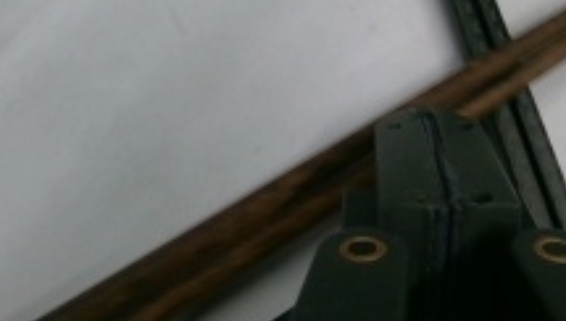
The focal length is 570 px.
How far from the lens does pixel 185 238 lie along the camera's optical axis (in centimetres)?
11.3

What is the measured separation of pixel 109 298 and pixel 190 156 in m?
0.029

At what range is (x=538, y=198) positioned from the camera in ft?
0.368

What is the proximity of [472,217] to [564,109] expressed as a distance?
0.066 meters

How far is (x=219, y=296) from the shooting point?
0.366 ft

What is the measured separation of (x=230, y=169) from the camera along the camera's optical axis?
117 mm

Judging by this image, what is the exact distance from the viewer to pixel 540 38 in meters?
0.123

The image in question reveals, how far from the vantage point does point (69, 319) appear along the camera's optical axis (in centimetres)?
10.9

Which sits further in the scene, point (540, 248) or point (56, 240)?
point (56, 240)

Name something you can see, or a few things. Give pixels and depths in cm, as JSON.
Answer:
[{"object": "brown chopsticks", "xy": [211, 240], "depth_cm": 11.2}, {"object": "black chopsticks", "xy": [475, 3], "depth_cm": 12.3}]

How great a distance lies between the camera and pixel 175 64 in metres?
0.123

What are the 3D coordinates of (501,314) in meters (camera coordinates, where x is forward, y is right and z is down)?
(0.070, 0.027, 0.019)

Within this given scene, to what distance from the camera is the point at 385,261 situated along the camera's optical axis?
0.066 meters

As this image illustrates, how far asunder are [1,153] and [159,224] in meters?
0.033

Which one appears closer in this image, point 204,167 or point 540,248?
point 540,248

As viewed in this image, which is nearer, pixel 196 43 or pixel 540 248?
pixel 540 248

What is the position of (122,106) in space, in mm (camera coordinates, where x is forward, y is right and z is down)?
(121, -32, -11)
